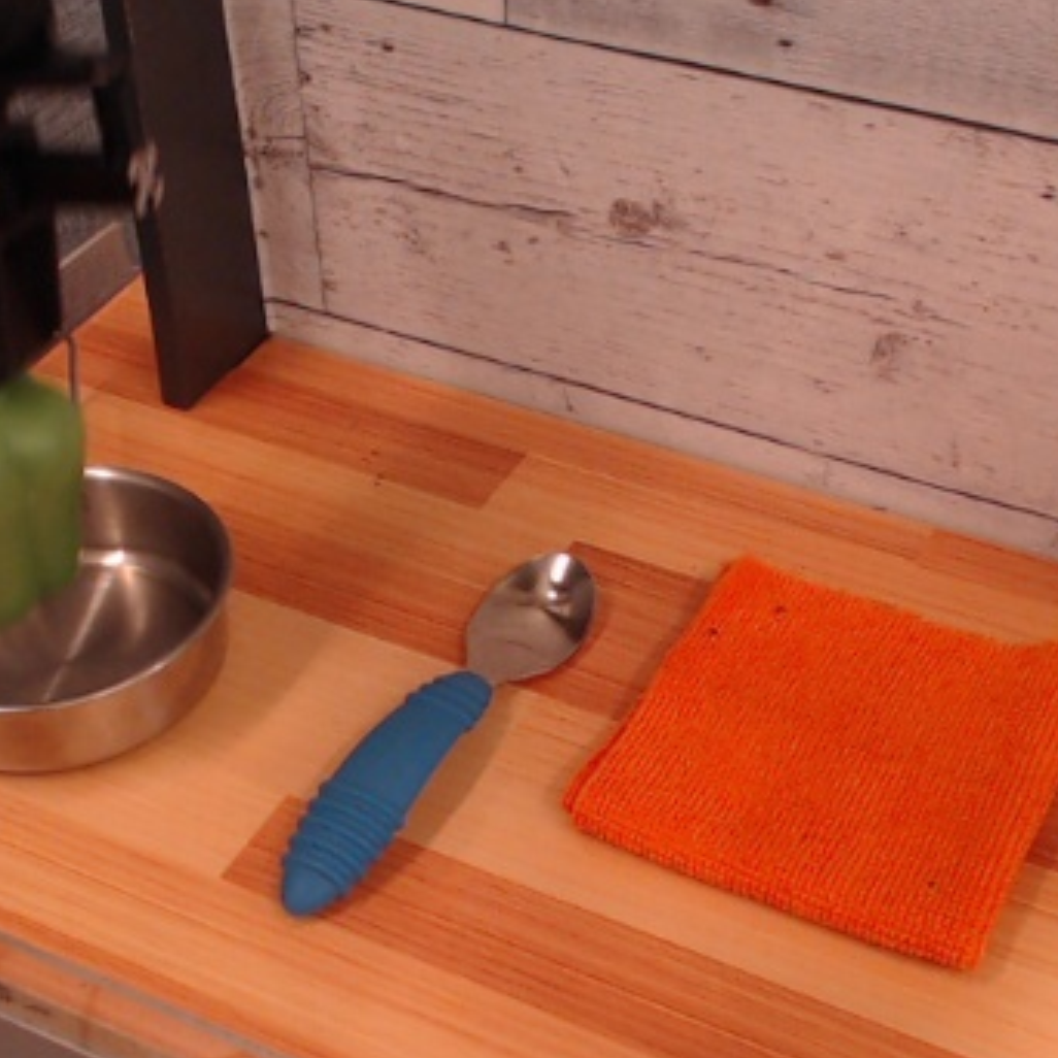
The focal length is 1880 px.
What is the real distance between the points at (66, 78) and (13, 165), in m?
0.026
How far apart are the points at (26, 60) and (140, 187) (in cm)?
3.5
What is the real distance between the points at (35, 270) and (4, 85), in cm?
5.4
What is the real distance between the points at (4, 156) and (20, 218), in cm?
1.3
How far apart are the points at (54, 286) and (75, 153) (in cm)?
4.2
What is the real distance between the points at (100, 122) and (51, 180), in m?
0.019
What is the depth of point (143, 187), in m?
0.395
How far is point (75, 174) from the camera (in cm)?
39.2
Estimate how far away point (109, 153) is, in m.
0.388
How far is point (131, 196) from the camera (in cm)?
39.1
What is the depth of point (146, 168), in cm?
39.5
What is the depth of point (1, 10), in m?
0.399
